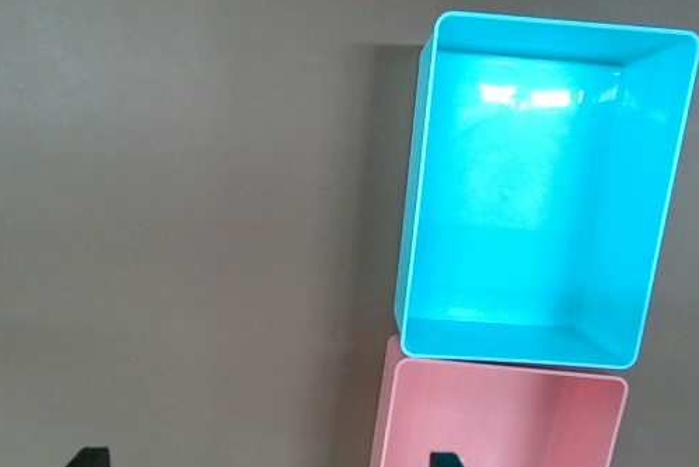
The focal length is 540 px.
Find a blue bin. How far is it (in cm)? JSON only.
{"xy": [548, 124], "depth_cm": 59.0}
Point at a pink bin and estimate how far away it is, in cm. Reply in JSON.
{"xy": [533, 432], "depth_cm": 66.2}
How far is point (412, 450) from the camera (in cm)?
66.6
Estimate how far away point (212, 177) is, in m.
0.59
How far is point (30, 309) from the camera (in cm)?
62.2
